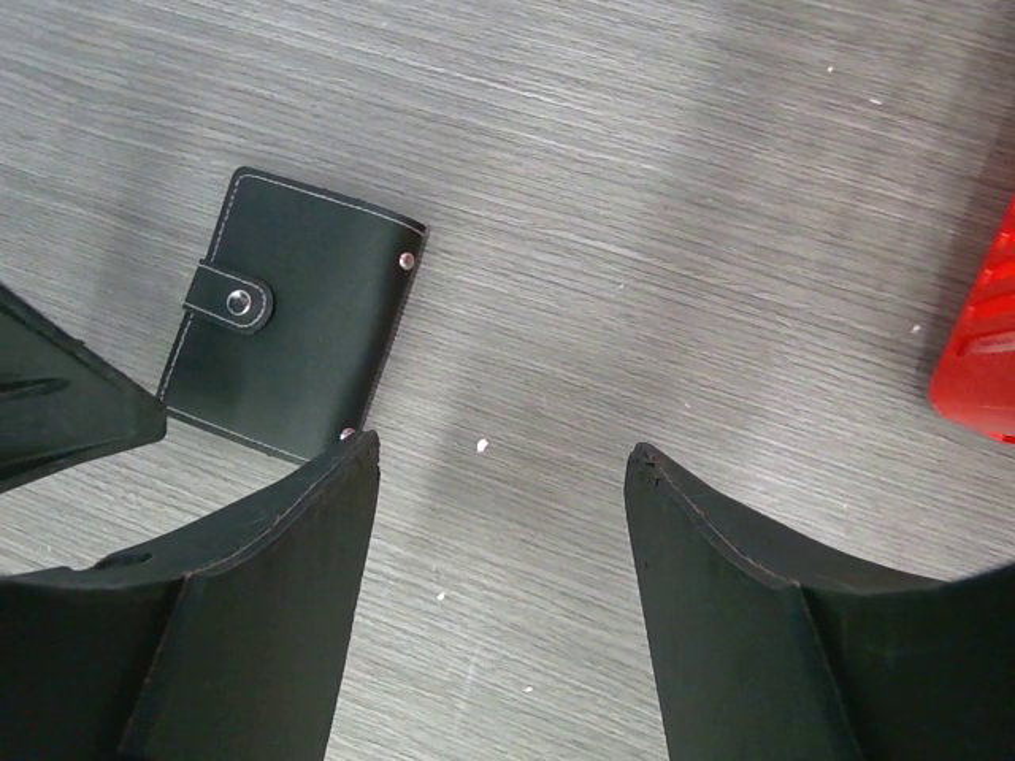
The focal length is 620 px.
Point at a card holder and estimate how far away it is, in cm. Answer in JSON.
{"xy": [297, 294], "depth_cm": 23.9}
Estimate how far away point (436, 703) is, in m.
0.243
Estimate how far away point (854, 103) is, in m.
0.242
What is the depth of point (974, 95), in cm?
23.7
